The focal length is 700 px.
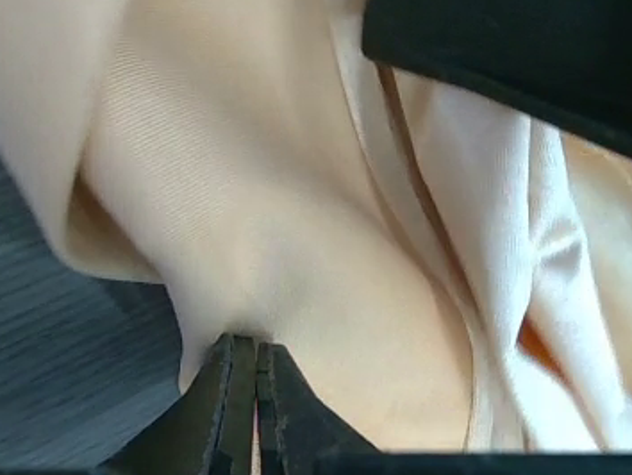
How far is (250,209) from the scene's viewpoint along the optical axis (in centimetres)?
13.9

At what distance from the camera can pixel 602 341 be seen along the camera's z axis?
0.19 meters

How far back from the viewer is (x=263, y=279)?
0.467 feet

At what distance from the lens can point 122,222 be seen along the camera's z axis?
0.419 ft

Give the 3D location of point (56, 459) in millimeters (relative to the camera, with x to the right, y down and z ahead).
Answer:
(-52, 44, 135)

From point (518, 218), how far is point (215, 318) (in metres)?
0.07

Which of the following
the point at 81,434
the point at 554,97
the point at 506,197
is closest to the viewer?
the point at 554,97

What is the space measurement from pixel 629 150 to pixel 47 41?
0.301 ft

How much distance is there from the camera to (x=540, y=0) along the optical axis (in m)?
0.11

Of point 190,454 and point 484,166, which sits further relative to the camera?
point 484,166

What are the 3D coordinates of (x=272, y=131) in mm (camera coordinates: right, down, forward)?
(-9, -21, 143)

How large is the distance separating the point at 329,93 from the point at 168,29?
0.123 feet

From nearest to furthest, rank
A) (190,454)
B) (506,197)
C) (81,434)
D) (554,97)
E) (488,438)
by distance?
(190,454) → (554,97) → (81,434) → (506,197) → (488,438)

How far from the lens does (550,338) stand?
0.18 meters

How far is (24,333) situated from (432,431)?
0.10 m

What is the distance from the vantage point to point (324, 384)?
0.16 m

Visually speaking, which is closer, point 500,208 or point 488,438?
point 500,208

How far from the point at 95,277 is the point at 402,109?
7.4cm

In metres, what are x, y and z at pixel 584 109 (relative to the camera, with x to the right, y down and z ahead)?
(0.039, -0.019, 0.107)

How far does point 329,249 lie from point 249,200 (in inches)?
0.89

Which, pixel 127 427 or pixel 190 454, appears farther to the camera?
pixel 127 427

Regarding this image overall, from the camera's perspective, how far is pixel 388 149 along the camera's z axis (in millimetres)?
156

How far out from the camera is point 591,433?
20.3cm
